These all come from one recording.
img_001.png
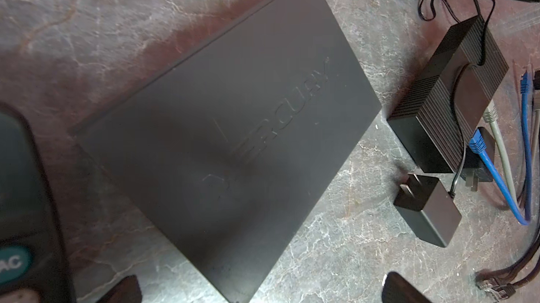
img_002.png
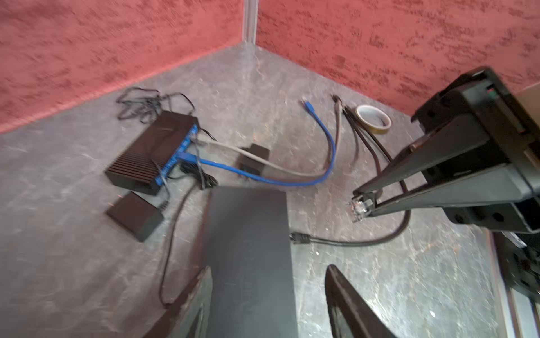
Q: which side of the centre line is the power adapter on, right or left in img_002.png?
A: Left
